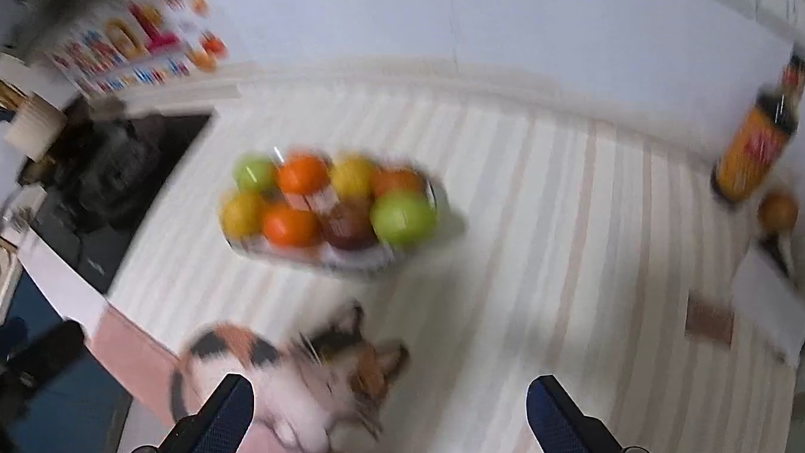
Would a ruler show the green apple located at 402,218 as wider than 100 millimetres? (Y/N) N
